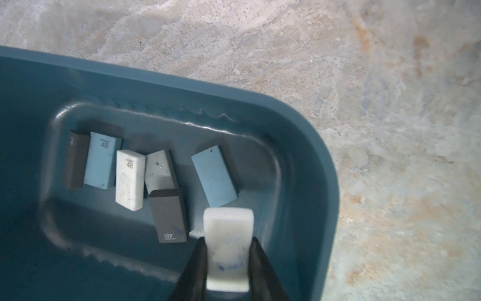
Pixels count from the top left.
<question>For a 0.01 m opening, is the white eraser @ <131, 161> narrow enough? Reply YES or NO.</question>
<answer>NO</answer>
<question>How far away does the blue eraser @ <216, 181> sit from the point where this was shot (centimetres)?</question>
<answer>13.8</answer>
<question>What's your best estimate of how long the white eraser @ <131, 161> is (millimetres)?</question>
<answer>46</answer>
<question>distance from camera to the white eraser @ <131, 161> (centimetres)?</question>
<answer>13.5</answer>
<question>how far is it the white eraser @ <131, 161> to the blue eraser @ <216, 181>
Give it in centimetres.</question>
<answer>6.9</answer>
